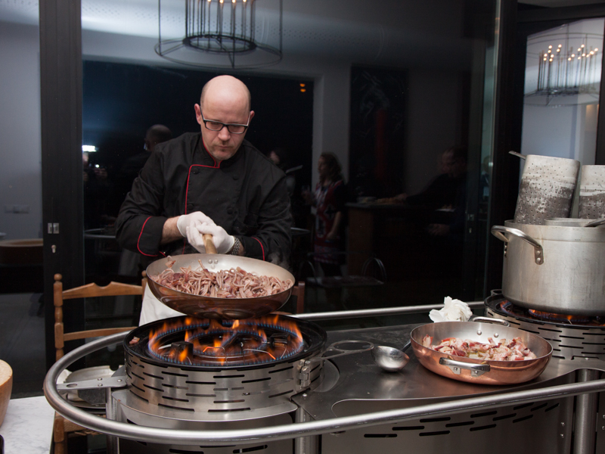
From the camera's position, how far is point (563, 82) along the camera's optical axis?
4.33 m

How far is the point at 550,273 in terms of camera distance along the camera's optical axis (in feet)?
5.08

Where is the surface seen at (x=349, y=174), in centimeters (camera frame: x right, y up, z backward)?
(37, 41, -391)

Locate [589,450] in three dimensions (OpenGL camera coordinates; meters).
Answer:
(0.90, -0.70, -1.54)

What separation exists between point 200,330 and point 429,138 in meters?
3.07

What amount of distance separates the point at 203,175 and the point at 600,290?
1.70 m

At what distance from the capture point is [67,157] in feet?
10.7

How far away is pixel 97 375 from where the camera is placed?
105 inches

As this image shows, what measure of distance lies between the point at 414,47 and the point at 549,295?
3.00 m

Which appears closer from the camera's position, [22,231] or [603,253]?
[603,253]

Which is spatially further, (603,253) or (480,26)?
(480,26)

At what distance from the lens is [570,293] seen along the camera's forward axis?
1528mm

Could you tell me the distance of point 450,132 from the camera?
13.5ft

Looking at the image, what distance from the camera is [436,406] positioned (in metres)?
1.13

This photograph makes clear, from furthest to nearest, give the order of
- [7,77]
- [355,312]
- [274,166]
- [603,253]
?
[7,77]
[274,166]
[355,312]
[603,253]

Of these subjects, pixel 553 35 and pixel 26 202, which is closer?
pixel 26 202

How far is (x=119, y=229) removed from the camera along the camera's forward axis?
2288mm

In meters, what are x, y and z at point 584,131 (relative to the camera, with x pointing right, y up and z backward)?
(2.53, 0.86, -4.41)

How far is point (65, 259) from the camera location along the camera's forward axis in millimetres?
3324

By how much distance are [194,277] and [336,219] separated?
2.53m

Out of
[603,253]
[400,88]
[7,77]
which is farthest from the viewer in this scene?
[400,88]

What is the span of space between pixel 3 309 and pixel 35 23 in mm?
1864

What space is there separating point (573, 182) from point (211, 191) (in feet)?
5.00
